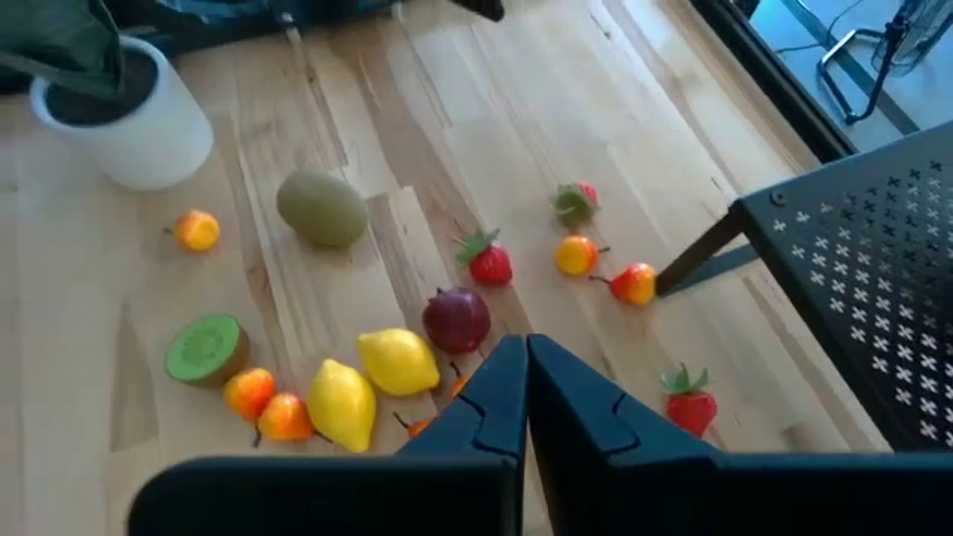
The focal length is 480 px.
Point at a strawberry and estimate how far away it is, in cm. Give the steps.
Position in the image: (693, 407)
Endpoints: (668, 403), (714, 399)
Size in the image = sqrt((714 - 668)**2 + (403 - 399)**2) = 46 px
Actual size ~ 3.0 cm
Depth = focal length * actual size / size in the image = 480 * 3.0 / 46 = 31.3 cm
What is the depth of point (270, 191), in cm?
41.0
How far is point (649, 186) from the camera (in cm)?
42.7
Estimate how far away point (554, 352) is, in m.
0.095
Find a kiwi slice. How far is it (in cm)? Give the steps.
Position in the image: (206, 356)
Endpoints: (207, 314), (207, 384)
Size in the image = 384 - 314 = 70 px
Actual size ~ 4.8 cm
Depth = focal length * actual size / size in the image = 480 * 4.8 / 70 = 32.9 cm
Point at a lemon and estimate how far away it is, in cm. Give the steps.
Position in the image: (395, 350)
Endpoints: (389, 329), (408, 394)
Size in the image = sqrt((408 - 389)**2 + (394 - 329)**2) = 68 px
Actual size ~ 4.5 cm
Depth = focal length * actual size / size in the image = 480 * 4.5 / 68 = 31.8 cm
